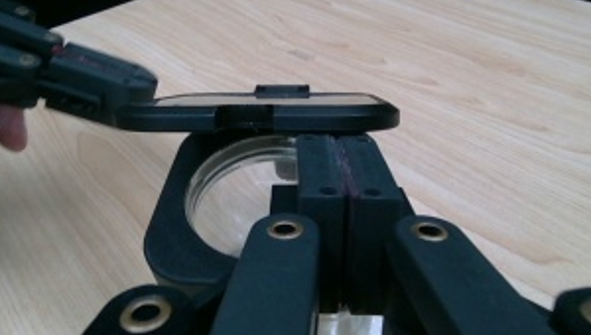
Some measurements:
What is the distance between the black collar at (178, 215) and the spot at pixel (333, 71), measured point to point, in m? Between the black collar at (178, 215) and the spot at pixel (333, 71), the distance is 0.255 meters.
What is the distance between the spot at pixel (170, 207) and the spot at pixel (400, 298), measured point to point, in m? Between the spot at pixel (170, 207) and the spot at pixel (400, 298), the distance is 0.073 meters.
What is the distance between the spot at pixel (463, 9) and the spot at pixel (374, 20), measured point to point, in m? Between the spot at pixel (463, 9) and the spot at pixel (374, 20), the distance is 0.094 meters.
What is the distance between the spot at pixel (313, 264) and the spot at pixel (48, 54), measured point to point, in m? Between the spot at pixel (313, 264) and the spot at pixel (48, 54), the distance is 0.166 meters.
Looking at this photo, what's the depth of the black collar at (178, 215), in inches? In this image, the depth of the black collar at (178, 215) is roughly 4.7 inches.
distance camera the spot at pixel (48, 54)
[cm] The spot at pixel (48, 54) lies at roughly 17.6 centimeters from the camera.
